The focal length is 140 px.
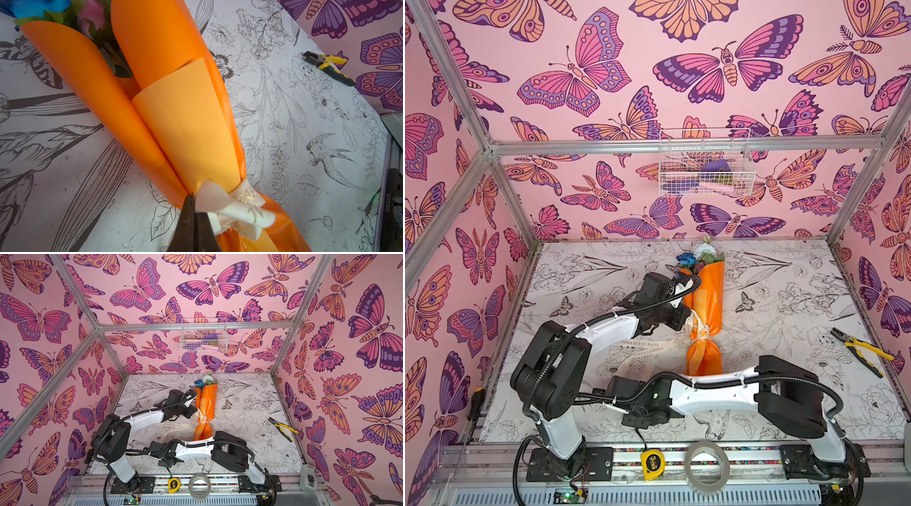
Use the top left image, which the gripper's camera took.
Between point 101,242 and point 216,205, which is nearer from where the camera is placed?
point 216,205

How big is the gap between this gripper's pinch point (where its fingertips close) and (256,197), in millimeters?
69

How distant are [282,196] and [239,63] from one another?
0.238m

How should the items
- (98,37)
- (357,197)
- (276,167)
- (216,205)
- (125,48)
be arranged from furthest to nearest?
(357,197) > (276,167) > (98,37) > (125,48) > (216,205)

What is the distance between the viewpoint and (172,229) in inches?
6.52

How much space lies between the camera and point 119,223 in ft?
0.500

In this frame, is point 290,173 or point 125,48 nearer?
point 125,48

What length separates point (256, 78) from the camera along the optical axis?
0.962 ft

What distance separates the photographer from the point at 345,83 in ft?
1.299

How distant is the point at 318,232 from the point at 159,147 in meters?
0.286

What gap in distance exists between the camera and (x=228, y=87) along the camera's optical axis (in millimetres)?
262

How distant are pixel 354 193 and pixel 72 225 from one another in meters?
0.457

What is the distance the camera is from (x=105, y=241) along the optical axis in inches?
5.69

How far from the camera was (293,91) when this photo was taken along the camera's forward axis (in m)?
0.318

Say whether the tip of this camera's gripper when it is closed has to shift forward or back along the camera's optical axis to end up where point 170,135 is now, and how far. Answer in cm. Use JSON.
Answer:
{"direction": "forward", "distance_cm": 2.2}

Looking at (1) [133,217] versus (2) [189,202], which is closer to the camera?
(2) [189,202]

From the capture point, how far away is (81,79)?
125 mm

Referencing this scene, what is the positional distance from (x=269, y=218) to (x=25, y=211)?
212 millimetres

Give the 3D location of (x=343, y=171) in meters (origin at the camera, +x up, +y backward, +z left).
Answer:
(-0.091, -0.287, -0.304)

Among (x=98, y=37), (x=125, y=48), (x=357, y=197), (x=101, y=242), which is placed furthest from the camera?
(x=357, y=197)

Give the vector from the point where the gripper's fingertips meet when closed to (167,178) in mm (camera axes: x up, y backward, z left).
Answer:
(4, -35, 23)

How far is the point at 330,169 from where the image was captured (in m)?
0.277

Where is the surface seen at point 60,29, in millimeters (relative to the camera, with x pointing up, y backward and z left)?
(76, -124, 116)

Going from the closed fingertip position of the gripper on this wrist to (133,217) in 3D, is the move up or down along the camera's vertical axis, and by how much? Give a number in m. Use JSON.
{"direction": "down", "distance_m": 0.048}

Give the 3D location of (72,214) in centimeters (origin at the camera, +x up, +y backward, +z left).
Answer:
(-8.7, -14.3, 12.2)

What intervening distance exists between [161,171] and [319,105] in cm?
39.3
